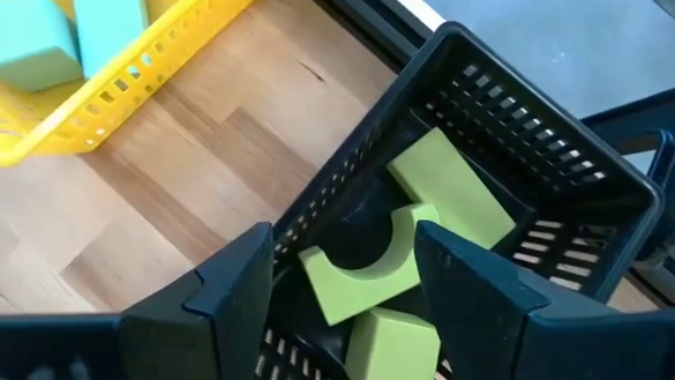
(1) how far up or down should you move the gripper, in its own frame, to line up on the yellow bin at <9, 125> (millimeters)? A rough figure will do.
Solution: 23 millimeters up
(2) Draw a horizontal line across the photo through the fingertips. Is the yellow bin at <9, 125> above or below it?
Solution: above
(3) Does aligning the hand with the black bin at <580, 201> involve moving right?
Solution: yes
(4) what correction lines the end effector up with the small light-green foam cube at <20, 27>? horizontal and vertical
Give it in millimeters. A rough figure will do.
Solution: 131 millimeters left, then 58 millimeters up
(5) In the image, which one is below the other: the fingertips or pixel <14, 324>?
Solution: pixel <14, 324>
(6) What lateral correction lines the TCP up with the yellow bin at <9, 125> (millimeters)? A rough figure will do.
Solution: 127 millimeters left
